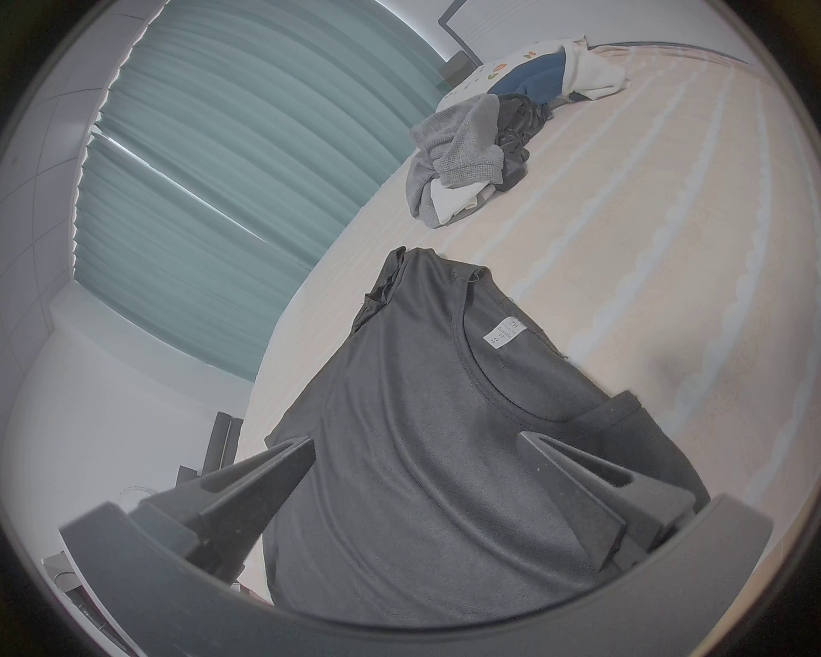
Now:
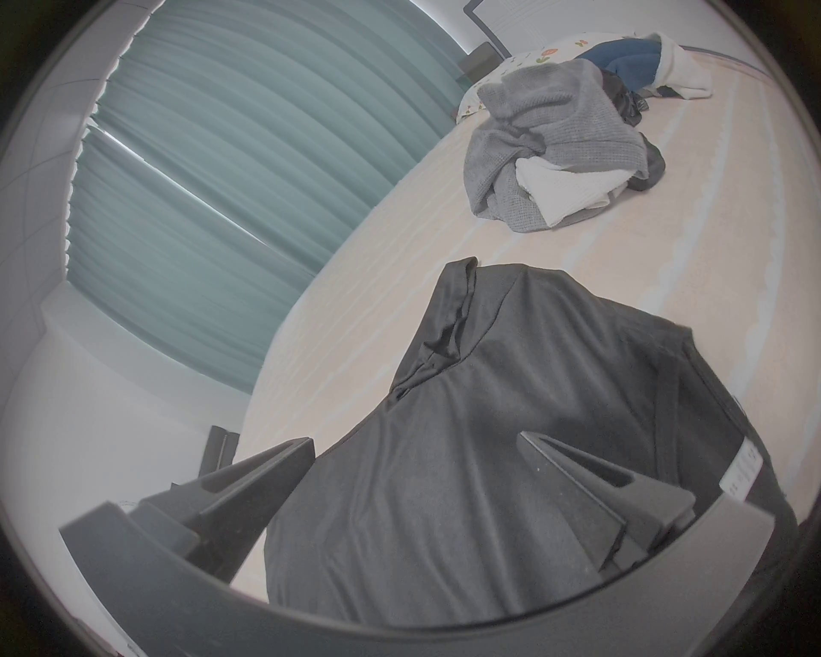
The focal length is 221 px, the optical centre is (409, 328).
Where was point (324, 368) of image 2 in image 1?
[316, 332]
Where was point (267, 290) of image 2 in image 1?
[269, 284]
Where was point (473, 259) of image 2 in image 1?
[403, 248]
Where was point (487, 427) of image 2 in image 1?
[390, 332]
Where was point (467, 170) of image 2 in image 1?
[407, 187]
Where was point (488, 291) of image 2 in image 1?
[403, 265]
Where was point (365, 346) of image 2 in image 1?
[343, 311]
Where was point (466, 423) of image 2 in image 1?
[382, 333]
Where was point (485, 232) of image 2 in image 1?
[417, 228]
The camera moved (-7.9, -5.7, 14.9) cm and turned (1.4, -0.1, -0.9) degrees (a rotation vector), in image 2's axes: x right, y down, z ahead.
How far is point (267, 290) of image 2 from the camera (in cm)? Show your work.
Same point in image 1: (269, 284)
Lens distortion: too large to triangulate
Depth by eye ≈ 142.7 cm
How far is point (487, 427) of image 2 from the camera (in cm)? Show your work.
Same point in image 1: (390, 332)
Lens distortion: too large to triangulate
Depth by eye ≈ 14.1 cm
